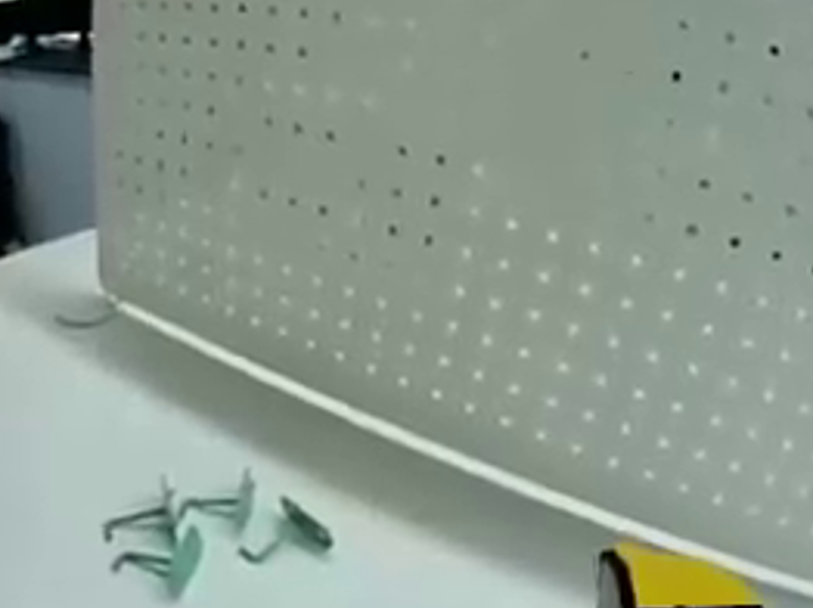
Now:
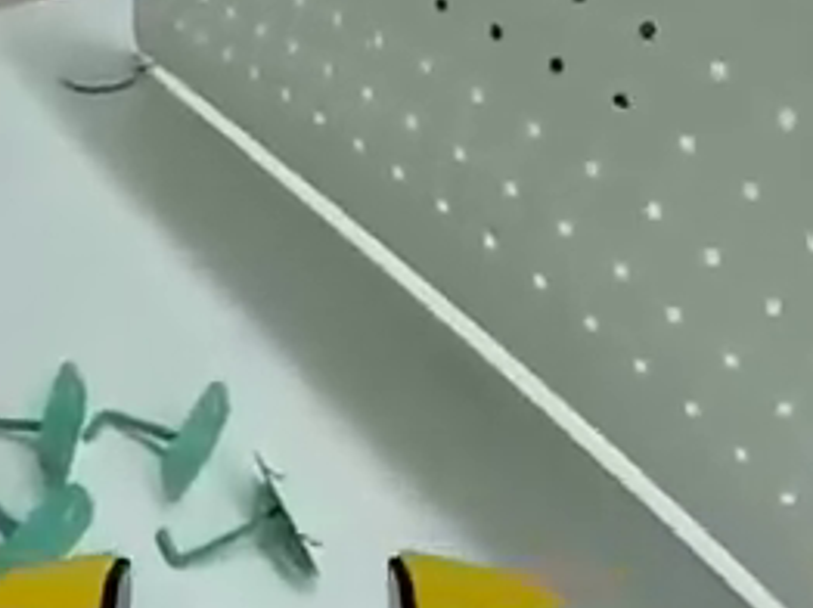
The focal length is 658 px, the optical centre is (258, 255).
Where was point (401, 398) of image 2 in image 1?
[344, 463]
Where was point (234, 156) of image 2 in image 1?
[197, 354]
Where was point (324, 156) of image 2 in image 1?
[260, 342]
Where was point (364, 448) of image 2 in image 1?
[332, 490]
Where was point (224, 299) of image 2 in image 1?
[226, 434]
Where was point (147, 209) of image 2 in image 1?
[157, 394]
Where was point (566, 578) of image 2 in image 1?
[466, 526]
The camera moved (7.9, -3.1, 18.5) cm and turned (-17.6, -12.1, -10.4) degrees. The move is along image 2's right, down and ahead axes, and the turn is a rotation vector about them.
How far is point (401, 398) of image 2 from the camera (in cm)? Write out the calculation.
In image 1: (344, 463)
Lens distortion: too large to triangulate
Estimated depth ≈ 24.8 cm
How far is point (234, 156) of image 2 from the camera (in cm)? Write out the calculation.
In image 1: (197, 354)
Lens distortion: small
Corrected for the turn = (197, 354) rotated by (17.6, 12.1, 10.4) degrees = (338, 151)
Disparity in x = 338 - 234 = 104 px
Pixels from centre = 338 - 258 = 80 px
Depth = (focal length · move right - pixels from centre · move ahead) / disparity = (658 · 7.9 - 80 · 18.5) / 104 = (5198.2 - 1480) / 104 = 3718.2 / 104 = 35.8 cm
